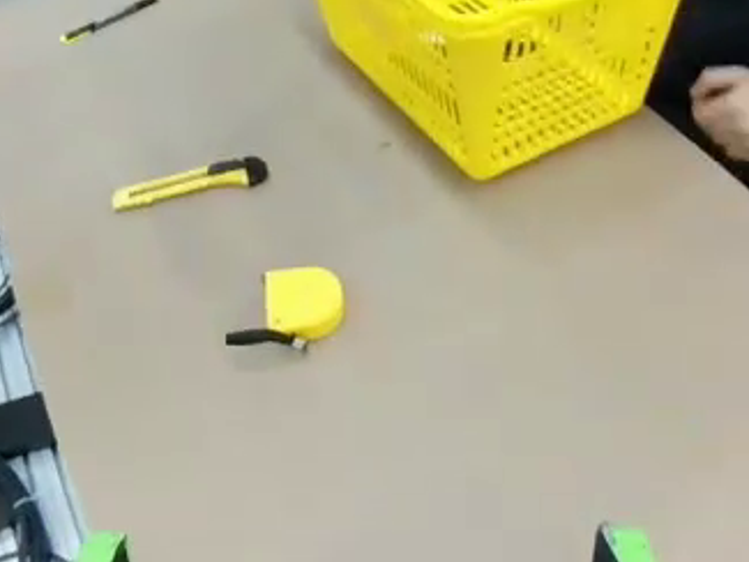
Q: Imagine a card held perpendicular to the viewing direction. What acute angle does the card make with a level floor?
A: 40°
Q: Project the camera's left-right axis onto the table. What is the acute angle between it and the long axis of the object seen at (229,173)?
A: 8°
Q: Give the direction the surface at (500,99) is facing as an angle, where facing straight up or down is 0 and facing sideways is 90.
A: 81°
